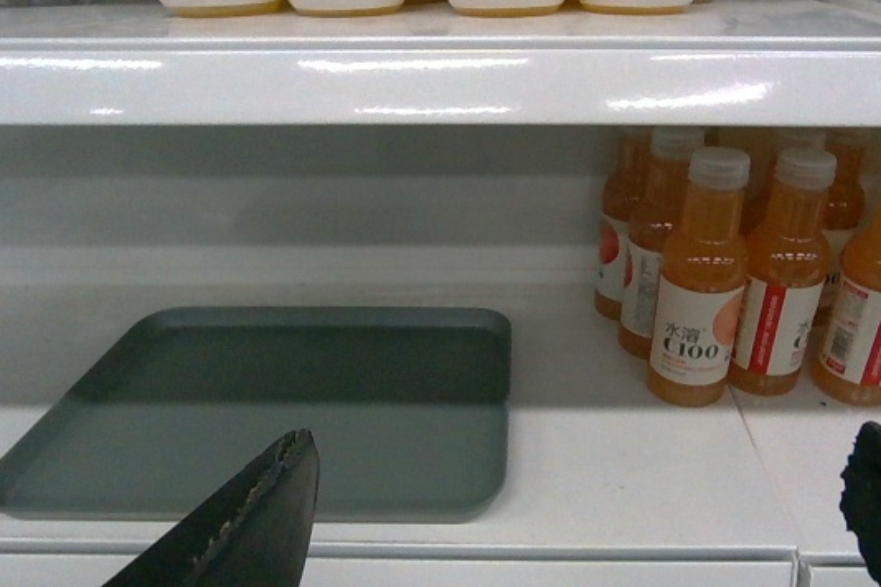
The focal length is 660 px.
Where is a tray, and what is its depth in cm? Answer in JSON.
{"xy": [414, 455], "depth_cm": 46.1}
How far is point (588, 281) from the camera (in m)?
0.674
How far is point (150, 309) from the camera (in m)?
0.657
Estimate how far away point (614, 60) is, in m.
0.247
